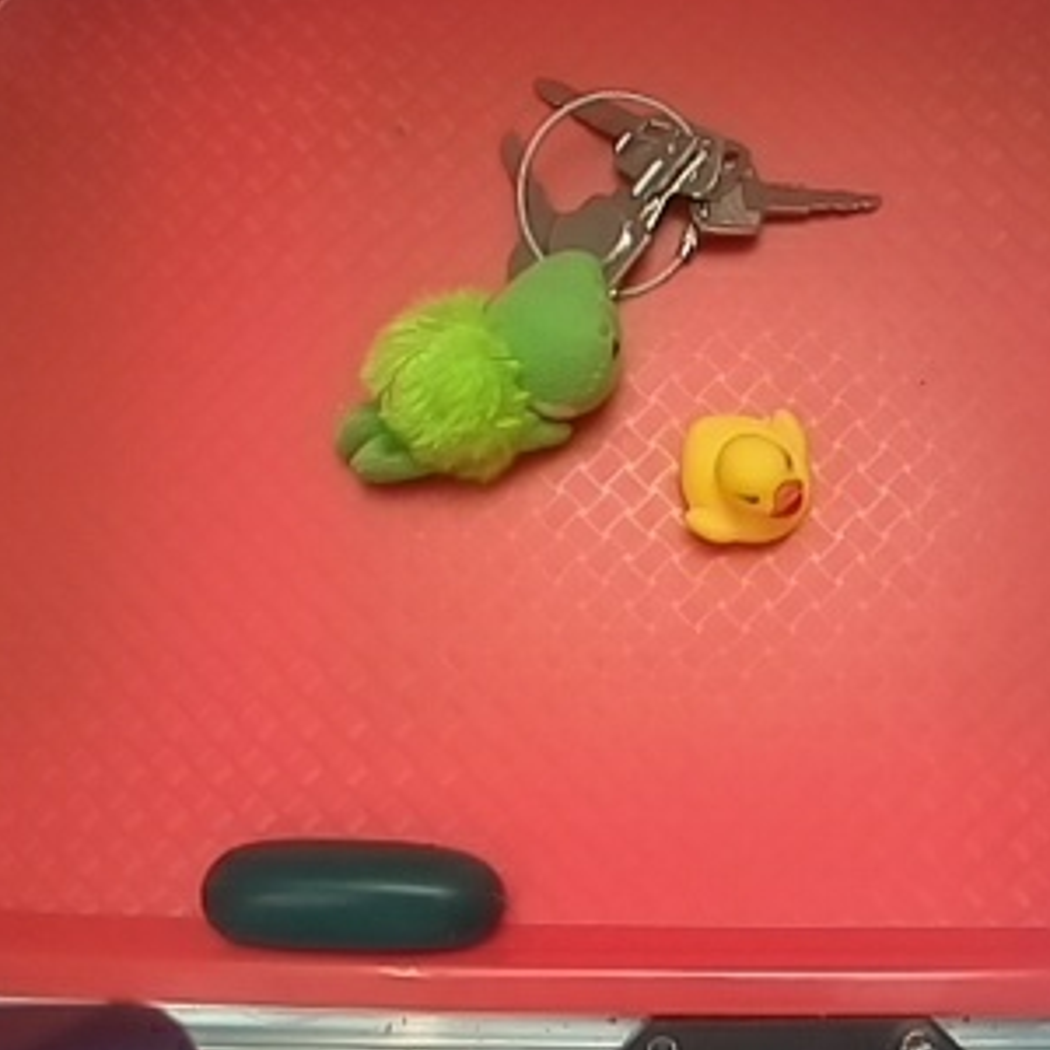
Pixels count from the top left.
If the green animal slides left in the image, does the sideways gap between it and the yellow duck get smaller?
no
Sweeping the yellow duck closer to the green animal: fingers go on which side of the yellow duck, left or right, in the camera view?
right
